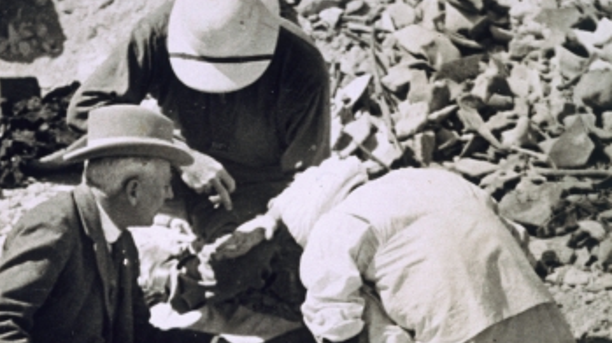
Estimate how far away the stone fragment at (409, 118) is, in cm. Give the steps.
Edges: (405, 102), (405, 140)
Real span ≈ 17.5 cm
Apparent span = 140 − 102 = 38 px
Focal length ≈ 1030 px
Distance from the camera = focal length × real span / apparent span = 1030 × 17.5 / 38 = 474.3 cm
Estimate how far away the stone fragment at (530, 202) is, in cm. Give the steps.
Edges: (498, 205), (561, 205)
Real span ≈ 26.7 cm
Apparent span = 561 − 498 = 63 px
Distance from the camera = focal length × real span / apparent span = 1030 × 26.7 / 63 = 436.5 cm
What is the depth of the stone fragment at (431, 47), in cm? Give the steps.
Edges: (400, 28), (456, 61)
Real span ≈ 31.0 cm
Apparent span = √((456 − 400)² + (61 − 28)²) = 65 px
Distance from the camera = focal length × real span / apparent span = 1030 × 31.0 / 65 = 491.2 cm
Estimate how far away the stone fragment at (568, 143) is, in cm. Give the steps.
Edges: (550, 165), (589, 129)
Real span ≈ 22.7 cm
Apparent span = √((589 − 550)² + (165 − 129)²) = 53 px
Distance from the camera = focal length × real span / apparent span = 1030 × 22.7 / 53 = 441.2 cm
